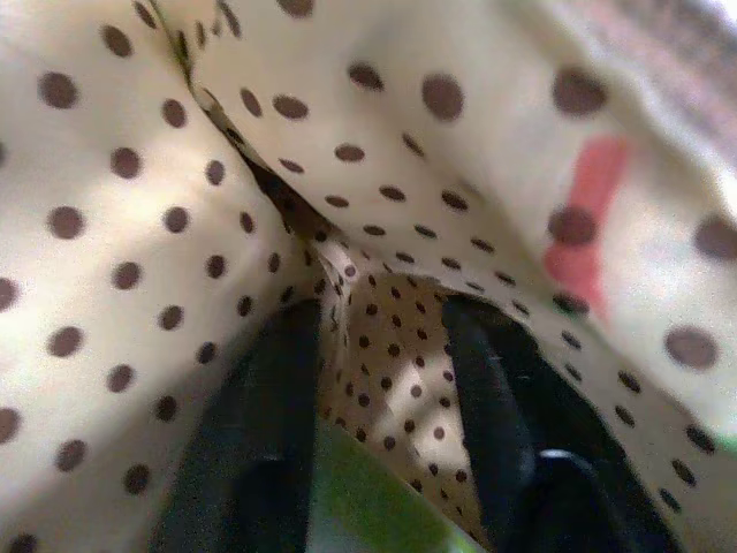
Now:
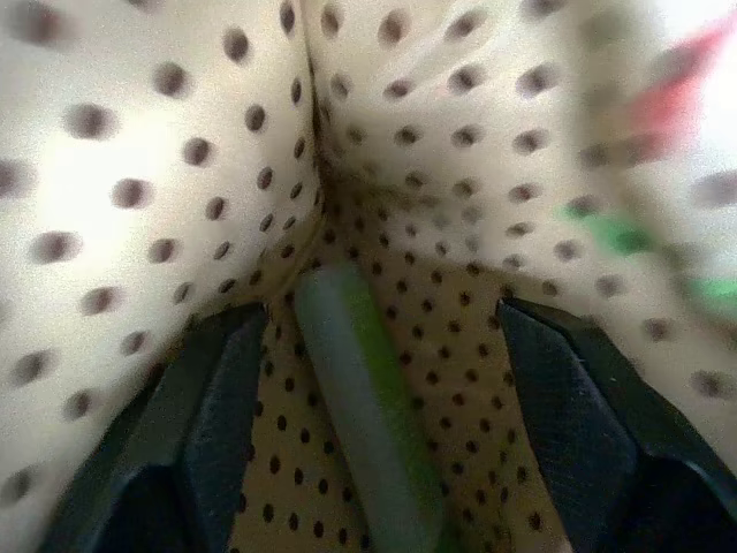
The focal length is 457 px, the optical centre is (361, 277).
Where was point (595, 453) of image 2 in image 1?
on the gripper
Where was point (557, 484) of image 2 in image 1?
on the gripper
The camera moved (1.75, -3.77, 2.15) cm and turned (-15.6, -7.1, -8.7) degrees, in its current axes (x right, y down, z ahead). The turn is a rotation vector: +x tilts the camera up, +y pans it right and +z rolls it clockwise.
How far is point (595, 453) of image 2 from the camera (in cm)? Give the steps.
In image 1: it moves with the camera, so can't triangulate
Depth ≈ 6.7 cm
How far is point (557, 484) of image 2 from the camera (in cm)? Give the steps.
In image 1: it moves with the camera, so can't triangulate
Depth ≈ 7.8 cm
